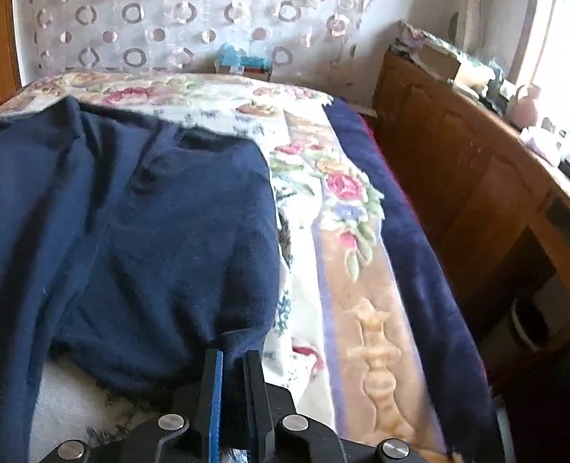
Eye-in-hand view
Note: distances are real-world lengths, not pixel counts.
**Question:** Can you measure pixel column 166, row 55 to pixel column 372, row 188?
**Answer:** 62.9 inches

**Question:** Depth estimate for pixel column 439, row 128, please.
**Answer:** 52.3 inches

**Question:** Verify: pixel column 298, row 105 has smaller depth from the camera than pixel column 349, row 28. True or false?
**Answer:** true

**Question:** Range to pixel column 185, row 241?
**Answer:** 7.3 inches

**Question:** Compute the norm of the vector from pixel column 469, row 141 to pixel column 185, row 241.
**Answer:** 51.6 inches

**Question:** Compute the depth of pixel column 372, row 188 in camera coordinates.
**Answer:** 31.7 inches

**Question:** How far away from the viewer does pixel column 469, row 141 sit?
**Answer:** 44.9 inches

